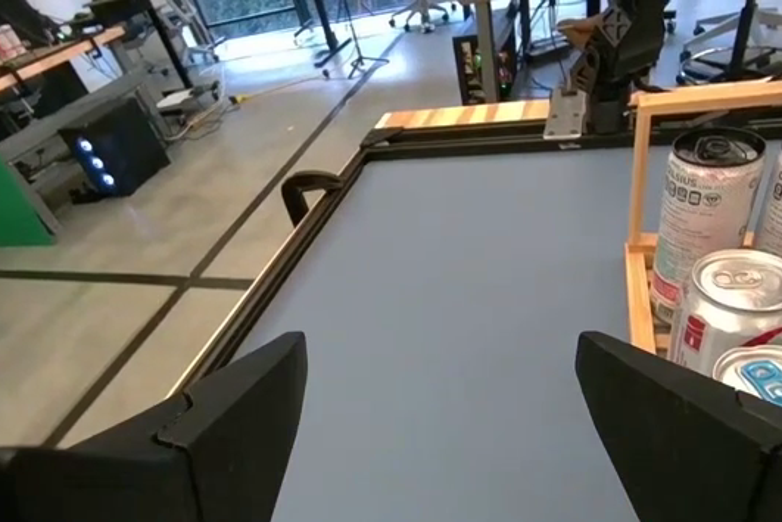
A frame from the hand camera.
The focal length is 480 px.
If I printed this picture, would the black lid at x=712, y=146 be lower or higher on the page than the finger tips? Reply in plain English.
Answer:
In the picture, the black lid at x=712, y=146 appears higher than the finger tips.
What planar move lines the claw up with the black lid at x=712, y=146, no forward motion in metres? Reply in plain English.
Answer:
0.211 m right and 0.023 m up.
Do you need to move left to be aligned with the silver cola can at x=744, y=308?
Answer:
no
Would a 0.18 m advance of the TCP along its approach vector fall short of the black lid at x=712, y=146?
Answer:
yes
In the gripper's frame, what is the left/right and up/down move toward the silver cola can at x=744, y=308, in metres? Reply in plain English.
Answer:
Move the gripper 0.181 m right and 0.054 m down.
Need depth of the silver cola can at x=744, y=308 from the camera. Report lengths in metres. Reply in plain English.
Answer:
It's about 0.261 m away.
